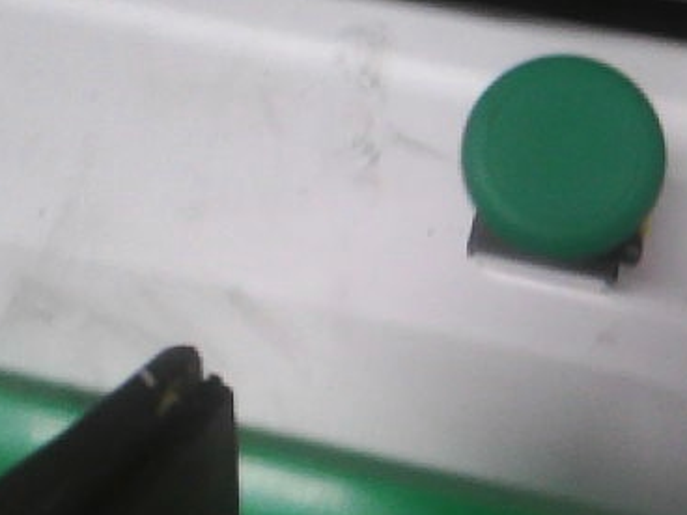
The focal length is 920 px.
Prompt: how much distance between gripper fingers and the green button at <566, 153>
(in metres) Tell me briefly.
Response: Right now, the green button at <566, 153> is 0.065 m from the gripper tips.

